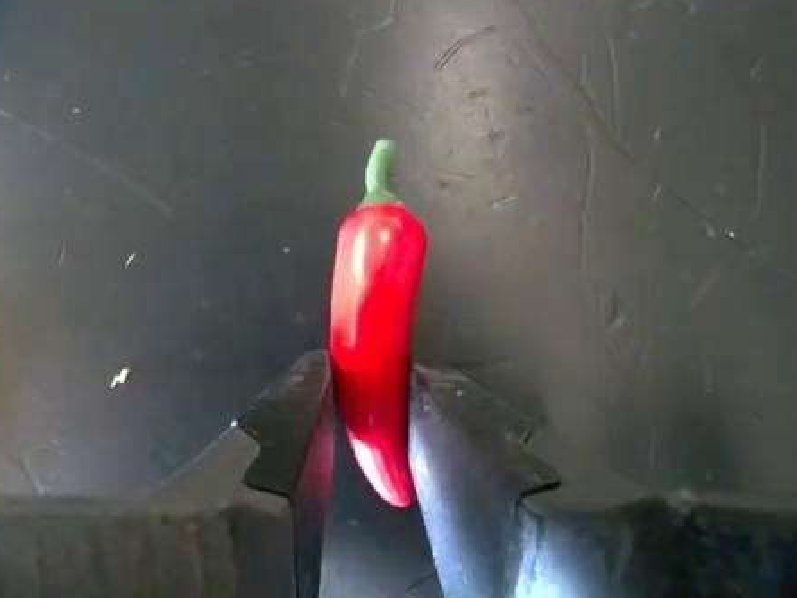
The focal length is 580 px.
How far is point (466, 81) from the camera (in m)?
0.11
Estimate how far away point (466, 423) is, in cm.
7.5
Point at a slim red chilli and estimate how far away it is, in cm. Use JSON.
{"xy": [371, 294], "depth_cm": 8.9}
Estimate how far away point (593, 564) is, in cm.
4.6
